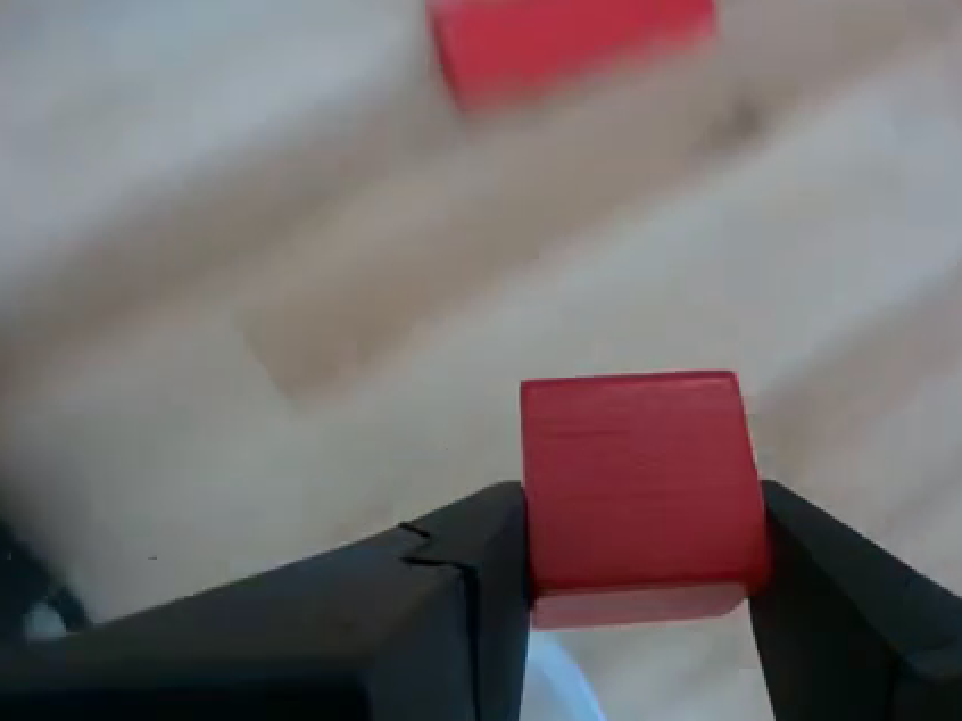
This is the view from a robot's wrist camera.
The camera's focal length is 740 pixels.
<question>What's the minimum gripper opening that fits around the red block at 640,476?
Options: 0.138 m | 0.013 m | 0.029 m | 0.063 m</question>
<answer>0.029 m</answer>
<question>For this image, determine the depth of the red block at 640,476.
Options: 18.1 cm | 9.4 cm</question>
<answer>9.4 cm</answer>
